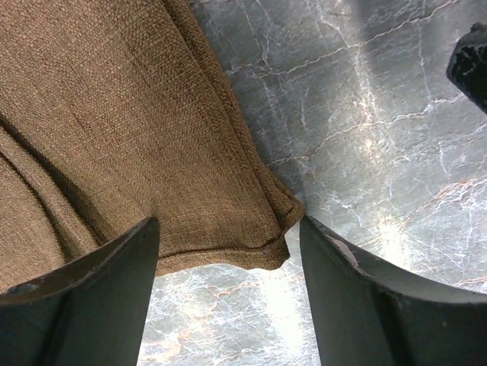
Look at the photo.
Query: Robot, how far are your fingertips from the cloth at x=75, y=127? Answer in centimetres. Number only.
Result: 7.5
